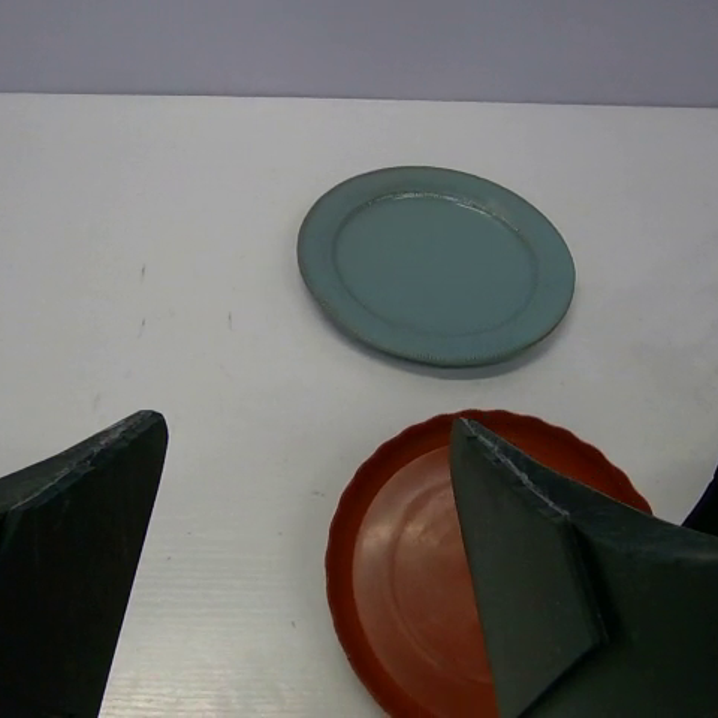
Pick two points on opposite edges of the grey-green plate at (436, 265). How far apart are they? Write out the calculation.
Real span ≈ 21.6 cm
Edges: (300, 232), (571, 300)
Apparent span = √((571 - 300)² + (300 - 232)²) = 279 px
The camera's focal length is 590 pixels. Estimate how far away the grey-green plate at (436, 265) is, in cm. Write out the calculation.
Depth = focal length · real span / apparent span = 590 · 21.6 / 279 = 45.7 cm
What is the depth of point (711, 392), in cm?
41.9
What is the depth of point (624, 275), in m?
0.486
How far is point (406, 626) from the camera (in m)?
0.309
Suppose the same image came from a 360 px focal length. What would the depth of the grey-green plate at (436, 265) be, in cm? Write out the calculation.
Depth = focal length · real span / apparent span = 360 · 21.6 / 279 = 27.9 cm
